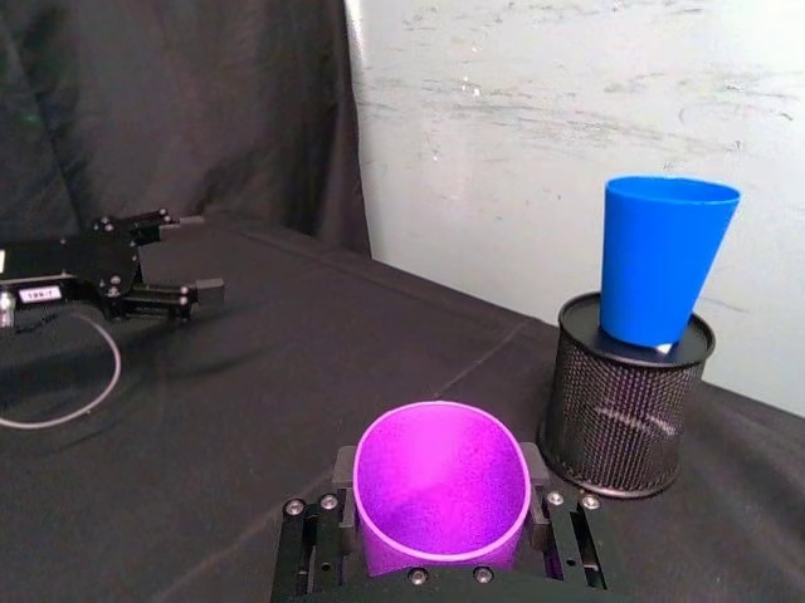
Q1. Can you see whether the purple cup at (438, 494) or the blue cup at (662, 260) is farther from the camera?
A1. The blue cup, by depth.

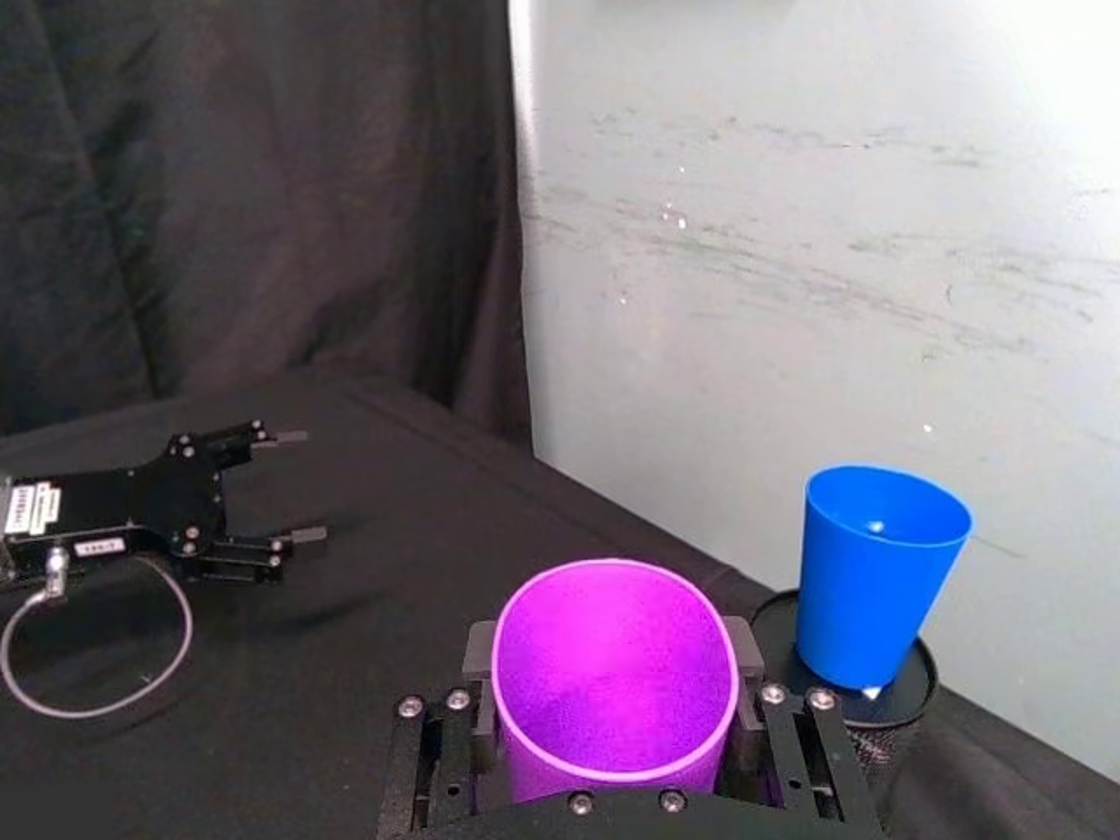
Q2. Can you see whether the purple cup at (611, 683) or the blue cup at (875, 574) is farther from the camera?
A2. The blue cup, by depth.

